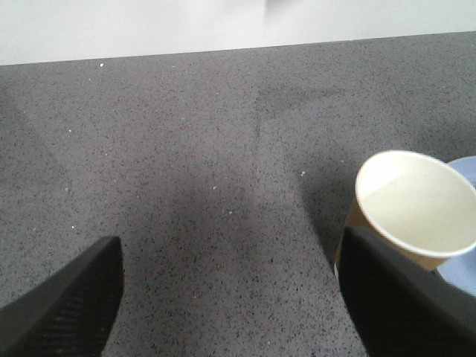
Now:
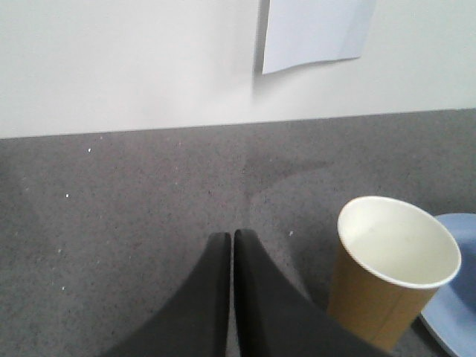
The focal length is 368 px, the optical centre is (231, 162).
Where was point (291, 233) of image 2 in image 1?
[303, 173]
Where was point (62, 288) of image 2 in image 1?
[72, 227]
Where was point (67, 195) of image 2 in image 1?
[70, 131]
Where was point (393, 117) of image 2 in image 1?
[423, 40]
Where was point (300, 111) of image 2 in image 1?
[320, 34]
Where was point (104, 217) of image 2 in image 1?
[110, 155]
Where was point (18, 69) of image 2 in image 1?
out of view
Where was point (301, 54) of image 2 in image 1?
out of view
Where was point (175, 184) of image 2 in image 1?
[183, 118]
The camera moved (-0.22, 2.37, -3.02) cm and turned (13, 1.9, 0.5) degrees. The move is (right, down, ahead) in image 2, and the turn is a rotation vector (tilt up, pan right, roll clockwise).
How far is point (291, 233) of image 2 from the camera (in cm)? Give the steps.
Same point in image 1: (303, 173)
Lens distortion: small
Corrected for the turn = (303, 173) rotated by (-13, -1.9, -0.5) degrees = (293, 258)
Parallax in y = 258 - 233 = 25 px
Pixels from centre = 258 - 162 = 96 px
Depth = (focal length · move down - pixels from centre · move ahead) / parallax = (368 · 2.37 - 96 · (-3.02)) / 25 = (872.16 - (-289.92)) / 25 = 1162.08 / 25 = 46.5 cm
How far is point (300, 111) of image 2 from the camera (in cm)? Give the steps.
Same point in image 1: (320, 34)
Lens distortion: small
Corrected for the turn = (320, 34) rotated by (-13, -1.9, -0.5) degrees = (302, 122)
Parallax in y = 122 - 111 = 11 px
Pixels from centre = 122 - 162 = -40 px
Depth = (focal length · move down - pixels from centre · move ahead) / parallax = (368 · 2.37 - (-40) · (-3.02)) / 11 = (872.16 - 120.8) / 11 = 751.36 / 11 = 68.3 cm
